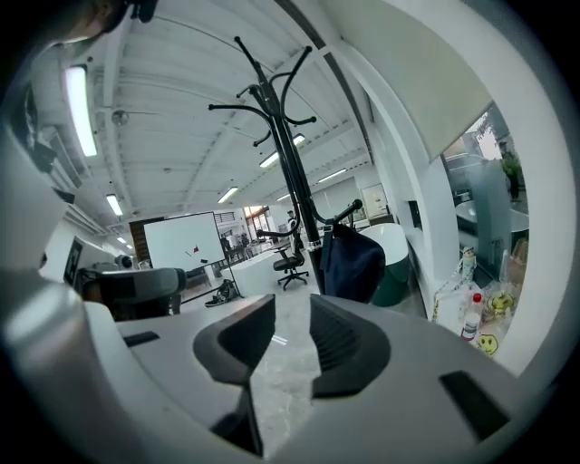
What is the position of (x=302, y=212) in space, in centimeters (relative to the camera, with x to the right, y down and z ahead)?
(3.1, -4.4, 36.5)

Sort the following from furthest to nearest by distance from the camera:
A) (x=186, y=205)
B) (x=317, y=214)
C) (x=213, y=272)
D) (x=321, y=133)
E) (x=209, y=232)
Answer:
1. (x=213, y=272)
2. (x=186, y=205)
3. (x=321, y=133)
4. (x=209, y=232)
5. (x=317, y=214)

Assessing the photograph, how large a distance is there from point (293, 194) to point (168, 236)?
8.042 feet

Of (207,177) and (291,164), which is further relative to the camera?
(207,177)

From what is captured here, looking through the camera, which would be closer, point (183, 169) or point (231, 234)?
point (183, 169)

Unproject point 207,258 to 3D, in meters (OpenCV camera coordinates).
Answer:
(-1.445, 0.520, 2.150)

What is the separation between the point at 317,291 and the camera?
2.00m

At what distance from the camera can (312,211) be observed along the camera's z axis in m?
0.36

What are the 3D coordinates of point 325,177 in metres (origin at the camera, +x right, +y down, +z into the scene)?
(1.122, -1.666, 4.165)

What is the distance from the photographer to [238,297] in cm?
248.2

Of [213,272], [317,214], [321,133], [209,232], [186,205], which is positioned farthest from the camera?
[213,272]

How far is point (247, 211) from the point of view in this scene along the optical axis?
4105 mm

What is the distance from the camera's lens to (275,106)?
13.27 inches

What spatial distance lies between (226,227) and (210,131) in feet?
9.09

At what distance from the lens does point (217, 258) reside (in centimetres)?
226.4

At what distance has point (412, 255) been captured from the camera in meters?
1.37

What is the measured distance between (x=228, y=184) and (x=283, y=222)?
206.4cm

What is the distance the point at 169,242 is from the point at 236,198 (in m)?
2.61

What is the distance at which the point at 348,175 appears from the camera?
4.17 meters

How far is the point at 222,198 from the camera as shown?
13.007 feet

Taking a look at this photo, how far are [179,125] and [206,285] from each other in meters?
4.18

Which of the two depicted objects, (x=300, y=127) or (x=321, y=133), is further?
(x=321, y=133)

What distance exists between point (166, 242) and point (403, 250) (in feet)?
10.42
